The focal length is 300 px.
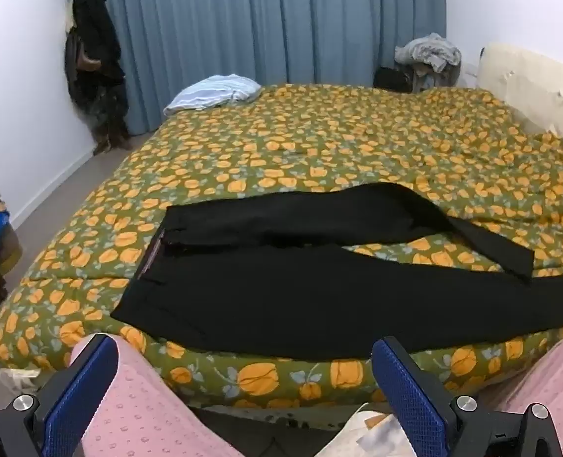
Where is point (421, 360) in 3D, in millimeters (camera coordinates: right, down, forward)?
(205, 180, 371)

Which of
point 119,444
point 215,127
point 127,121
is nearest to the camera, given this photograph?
point 119,444

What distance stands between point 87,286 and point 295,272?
0.389m

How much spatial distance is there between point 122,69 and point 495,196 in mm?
2891

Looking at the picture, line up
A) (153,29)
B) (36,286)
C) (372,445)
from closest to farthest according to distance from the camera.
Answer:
(372,445) → (36,286) → (153,29)

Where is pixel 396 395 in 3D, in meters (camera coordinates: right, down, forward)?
(0.042, 0.056, 0.088)

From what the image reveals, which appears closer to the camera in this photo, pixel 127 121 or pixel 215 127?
pixel 215 127

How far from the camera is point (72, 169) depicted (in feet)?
7.083

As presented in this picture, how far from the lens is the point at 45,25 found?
1.431 meters

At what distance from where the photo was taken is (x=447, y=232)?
0.611 m

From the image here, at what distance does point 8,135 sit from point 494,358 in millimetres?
2565

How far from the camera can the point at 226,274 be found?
490mm

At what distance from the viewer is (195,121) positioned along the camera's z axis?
130.2cm

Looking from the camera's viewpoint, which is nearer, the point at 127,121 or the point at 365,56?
the point at 365,56

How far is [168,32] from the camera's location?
6.994 ft

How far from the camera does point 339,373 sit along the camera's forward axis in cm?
37.3

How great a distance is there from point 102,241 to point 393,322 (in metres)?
0.612

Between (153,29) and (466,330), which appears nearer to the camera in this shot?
(466,330)

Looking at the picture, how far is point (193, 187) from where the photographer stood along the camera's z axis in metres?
0.771

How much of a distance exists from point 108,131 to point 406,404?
2.973m

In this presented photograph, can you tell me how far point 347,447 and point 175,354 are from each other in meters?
0.258

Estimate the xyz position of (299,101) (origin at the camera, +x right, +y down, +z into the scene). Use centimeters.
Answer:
(10.6, -64.8, 146.3)

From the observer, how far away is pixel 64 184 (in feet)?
6.564
